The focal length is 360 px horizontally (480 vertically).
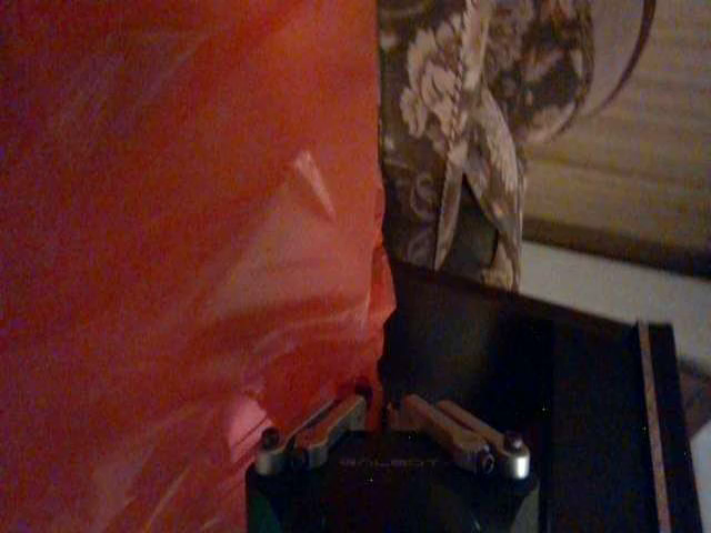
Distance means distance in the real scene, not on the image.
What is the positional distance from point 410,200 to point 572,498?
0.610m

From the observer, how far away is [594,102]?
166.6cm

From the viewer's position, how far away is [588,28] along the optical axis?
4.145 ft

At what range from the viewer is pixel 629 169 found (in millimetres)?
2384

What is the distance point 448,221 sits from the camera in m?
1.019

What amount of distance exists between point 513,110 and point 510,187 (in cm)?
31.8

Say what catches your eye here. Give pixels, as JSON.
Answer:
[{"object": "garbage bag", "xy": [179, 244]}]

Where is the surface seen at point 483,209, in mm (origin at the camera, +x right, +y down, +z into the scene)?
(414, -155, 1216)

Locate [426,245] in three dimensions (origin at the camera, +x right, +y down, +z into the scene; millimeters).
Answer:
(190, -54, 1052)

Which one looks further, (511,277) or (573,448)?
(511,277)

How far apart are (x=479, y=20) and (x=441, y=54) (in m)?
0.081

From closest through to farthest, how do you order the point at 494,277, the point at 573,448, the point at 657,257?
the point at 573,448, the point at 494,277, the point at 657,257

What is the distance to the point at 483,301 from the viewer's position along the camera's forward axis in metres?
0.613

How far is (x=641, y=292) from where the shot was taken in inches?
89.25

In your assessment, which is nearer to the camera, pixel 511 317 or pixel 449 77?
pixel 511 317

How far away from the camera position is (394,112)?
768 millimetres

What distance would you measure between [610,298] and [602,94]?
1.084 meters

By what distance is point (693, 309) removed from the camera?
2203mm
